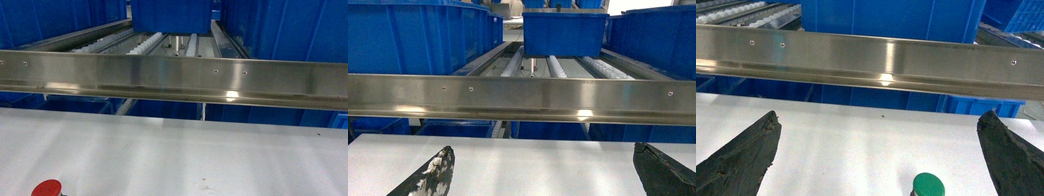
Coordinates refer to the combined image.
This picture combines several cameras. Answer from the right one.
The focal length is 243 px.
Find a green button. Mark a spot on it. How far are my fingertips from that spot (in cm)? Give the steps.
Where the fingertips would meet: at (879, 120), depth ≈ 10.1 cm
Green button: at (928, 189), depth ≈ 28.6 cm
Forward = object depth − fingertip depth = 28.6 − 10.1 = 18.5 cm
Right of the fingertips ≈ 7.5 cm
Down from the fingertips ≈ 12.4 cm
Straight-line distance = √(forward² + right² + down²) = √(18.5² + 7.5² + 12.4²) = 23.5 cm
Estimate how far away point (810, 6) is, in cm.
43.1
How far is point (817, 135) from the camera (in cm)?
45.6
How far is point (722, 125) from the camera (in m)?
0.47
